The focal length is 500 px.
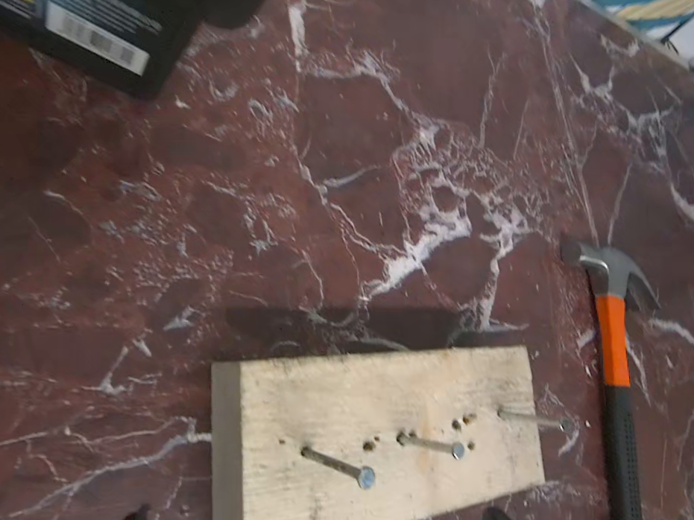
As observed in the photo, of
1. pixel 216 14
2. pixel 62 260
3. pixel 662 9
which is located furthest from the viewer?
pixel 662 9

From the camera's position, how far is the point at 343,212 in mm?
320

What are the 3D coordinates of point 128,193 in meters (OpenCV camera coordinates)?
(-0.111, -0.032, 0.246)

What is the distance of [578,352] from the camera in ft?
1.430

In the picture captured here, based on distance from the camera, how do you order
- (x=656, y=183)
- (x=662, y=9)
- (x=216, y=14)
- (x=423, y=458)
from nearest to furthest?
(x=216, y=14) < (x=423, y=458) < (x=656, y=183) < (x=662, y=9)

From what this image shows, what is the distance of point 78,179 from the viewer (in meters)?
0.233

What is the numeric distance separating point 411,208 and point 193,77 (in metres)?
0.166

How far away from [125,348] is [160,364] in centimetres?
1.8

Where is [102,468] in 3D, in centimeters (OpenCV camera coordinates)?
(-10.9, 8.7, 21.9)

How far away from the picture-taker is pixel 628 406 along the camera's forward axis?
43.1 centimetres

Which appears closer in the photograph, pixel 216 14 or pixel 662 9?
pixel 216 14

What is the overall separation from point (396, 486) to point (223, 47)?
0.249 m

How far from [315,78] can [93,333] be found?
0.660 feet

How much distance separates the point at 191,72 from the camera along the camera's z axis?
278 mm

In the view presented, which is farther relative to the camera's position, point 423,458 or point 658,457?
point 658,457

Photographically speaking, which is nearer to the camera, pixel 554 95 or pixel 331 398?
pixel 331 398

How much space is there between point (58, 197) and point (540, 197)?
37.3 cm

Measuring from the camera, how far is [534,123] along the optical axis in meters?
0.463

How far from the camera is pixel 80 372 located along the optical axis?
0.722 feet

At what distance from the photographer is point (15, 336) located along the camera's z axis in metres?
0.208

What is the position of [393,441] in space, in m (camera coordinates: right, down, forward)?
(0.023, 0.087, 0.264)

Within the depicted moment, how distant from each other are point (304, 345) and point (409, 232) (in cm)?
11.2

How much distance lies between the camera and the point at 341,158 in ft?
1.075
